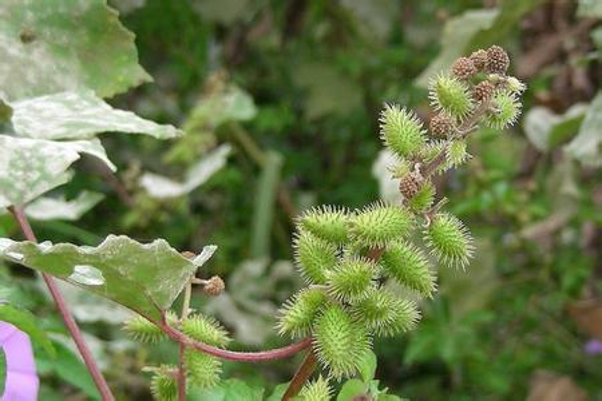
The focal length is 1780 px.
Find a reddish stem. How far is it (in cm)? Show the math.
Position in the image: (234, 354)
Edges: (155, 324), (309, 345)
Apparent size = sqrt((309 - 155)^2 + (345 - 324)^2) = 155 px
Actual size: about 3.6 cm
Distance from the camera = focal length * actual size / apparent size = 1780 * 3.6 / 155 = 41.3 cm
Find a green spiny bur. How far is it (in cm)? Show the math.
Position in the image: (340, 341)
Edges: (331, 305), (348, 376)
Apparent size = sqrt((348 - 331)^2 + (376 - 305)^2) = 73 px
Actual size: about 1.7 cm
Distance from the camera = focal length * actual size / apparent size = 1780 * 1.7 / 73 = 41.5 cm
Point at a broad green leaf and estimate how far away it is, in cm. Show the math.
Position in the image: (79, 118)
Edges: (12, 112), (181, 131)
Apparent size = sqrt((181 - 12)^2 + (131 - 112)^2) = 170 px
Actual size: about 4.9 cm
Distance from the camera = focal length * actual size / apparent size = 1780 * 4.9 / 170 = 51.3 cm
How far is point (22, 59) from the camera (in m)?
0.54
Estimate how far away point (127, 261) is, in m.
0.42
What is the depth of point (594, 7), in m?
0.62
